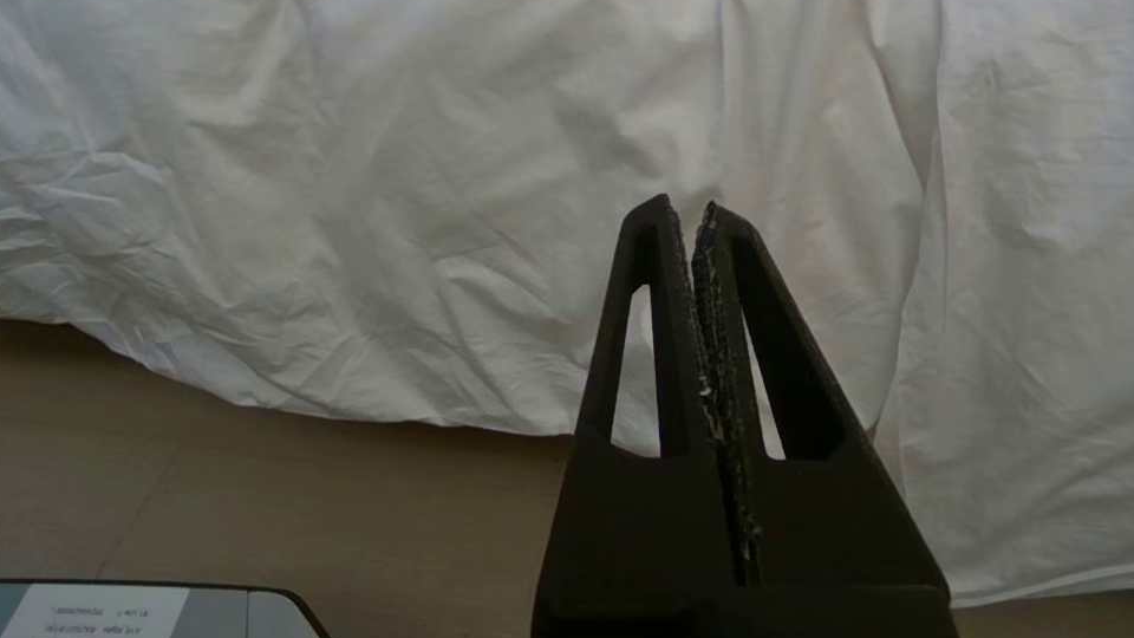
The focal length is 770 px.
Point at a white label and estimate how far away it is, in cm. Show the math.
Pixel: (75, 619)
Edges: (7, 626), (180, 613)
Size in pixels = √((180 − 7)² + (626 − 613)²) = 173 px
Physical size ≈ 9.8 cm
Distance = focal length × physical size ÷ size in pixels = 770 × 9.8 ÷ 173 = 43.6 cm
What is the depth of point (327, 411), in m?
0.57
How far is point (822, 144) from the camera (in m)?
0.43
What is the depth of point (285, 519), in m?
0.77
